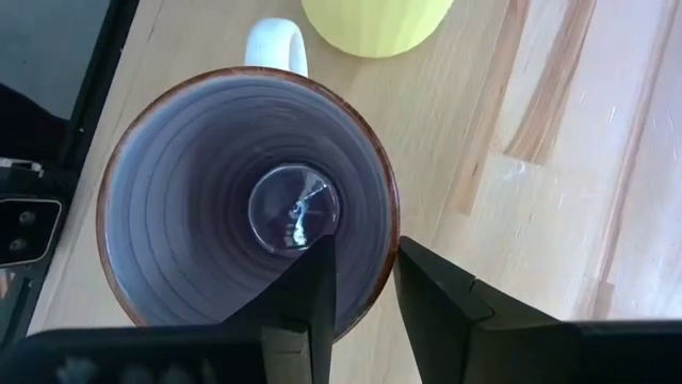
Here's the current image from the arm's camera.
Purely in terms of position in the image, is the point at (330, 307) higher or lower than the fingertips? lower
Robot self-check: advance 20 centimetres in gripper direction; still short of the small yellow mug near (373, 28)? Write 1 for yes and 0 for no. 0
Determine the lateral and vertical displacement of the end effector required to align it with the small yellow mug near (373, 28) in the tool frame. right by 0.6 centimetres, up by 7.1 centimetres
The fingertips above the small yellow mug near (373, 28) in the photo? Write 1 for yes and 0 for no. 0
